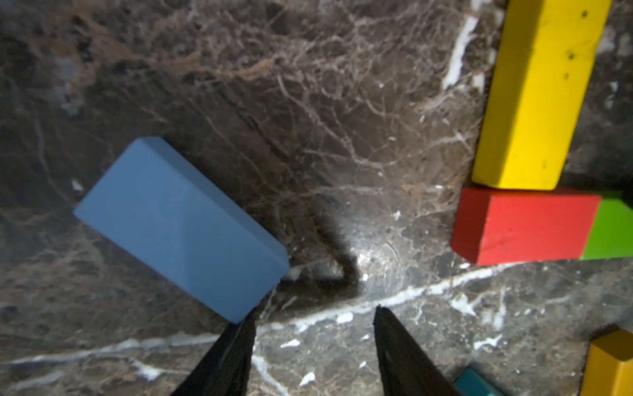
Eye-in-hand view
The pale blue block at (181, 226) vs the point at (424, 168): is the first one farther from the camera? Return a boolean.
false

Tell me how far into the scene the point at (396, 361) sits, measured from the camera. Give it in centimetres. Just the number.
7

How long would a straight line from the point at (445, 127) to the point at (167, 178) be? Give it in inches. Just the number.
4

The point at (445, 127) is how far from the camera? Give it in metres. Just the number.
0.09

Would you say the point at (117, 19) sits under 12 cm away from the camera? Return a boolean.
true

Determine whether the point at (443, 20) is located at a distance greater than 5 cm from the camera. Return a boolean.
true

